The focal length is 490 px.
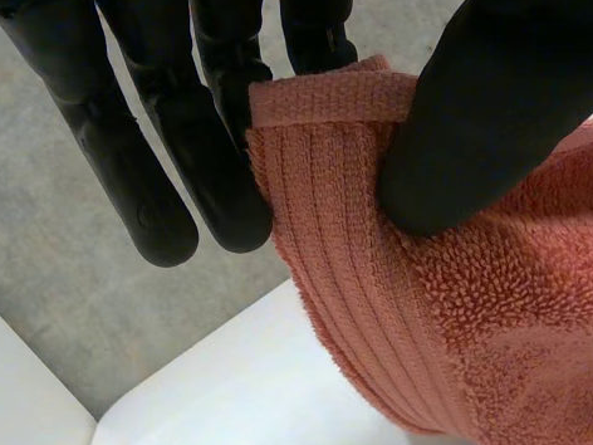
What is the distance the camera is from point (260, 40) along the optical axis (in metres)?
0.64

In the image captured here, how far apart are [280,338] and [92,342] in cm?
28.8

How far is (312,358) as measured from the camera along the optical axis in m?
0.44

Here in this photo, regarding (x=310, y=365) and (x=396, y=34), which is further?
(x=396, y=34)

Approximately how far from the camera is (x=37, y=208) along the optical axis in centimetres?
61.3

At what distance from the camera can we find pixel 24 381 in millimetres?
565

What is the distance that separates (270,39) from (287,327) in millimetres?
366

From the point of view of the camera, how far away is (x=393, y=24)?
26.62 inches

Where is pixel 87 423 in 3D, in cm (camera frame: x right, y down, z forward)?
(-27.0, 25.9, 61.9)

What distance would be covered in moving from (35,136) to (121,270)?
19.4cm

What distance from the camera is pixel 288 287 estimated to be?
655 millimetres

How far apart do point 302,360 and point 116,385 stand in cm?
34.2

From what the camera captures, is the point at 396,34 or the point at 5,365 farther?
the point at 396,34

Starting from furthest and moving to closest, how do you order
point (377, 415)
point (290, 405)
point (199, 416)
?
1. point (199, 416)
2. point (290, 405)
3. point (377, 415)

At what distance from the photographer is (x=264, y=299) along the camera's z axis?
66.9cm

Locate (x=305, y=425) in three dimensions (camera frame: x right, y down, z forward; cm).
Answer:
(0.7, 15.1, 35.9)

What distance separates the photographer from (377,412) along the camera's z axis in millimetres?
324

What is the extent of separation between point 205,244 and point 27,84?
0.938ft

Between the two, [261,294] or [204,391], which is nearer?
[204,391]

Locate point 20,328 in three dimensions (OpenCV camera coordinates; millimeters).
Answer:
(-355, 137, 625)

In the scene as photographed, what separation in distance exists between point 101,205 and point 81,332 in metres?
0.17

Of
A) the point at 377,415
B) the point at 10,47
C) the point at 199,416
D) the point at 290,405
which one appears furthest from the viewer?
the point at 10,47

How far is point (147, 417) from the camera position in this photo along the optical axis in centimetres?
54.7
